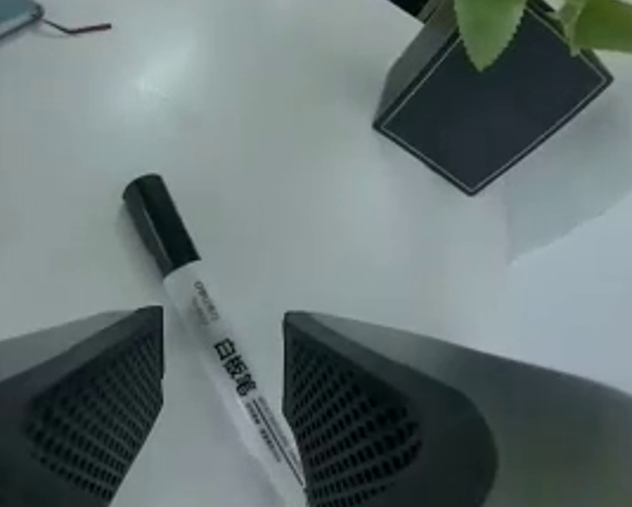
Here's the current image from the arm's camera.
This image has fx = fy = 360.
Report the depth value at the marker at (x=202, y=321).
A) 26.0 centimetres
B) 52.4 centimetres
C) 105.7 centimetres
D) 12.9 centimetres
D
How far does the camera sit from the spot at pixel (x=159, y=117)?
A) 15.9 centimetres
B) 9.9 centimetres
A
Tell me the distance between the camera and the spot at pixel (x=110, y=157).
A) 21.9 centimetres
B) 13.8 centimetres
B
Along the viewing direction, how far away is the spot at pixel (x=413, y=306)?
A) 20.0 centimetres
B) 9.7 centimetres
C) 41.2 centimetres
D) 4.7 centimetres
A
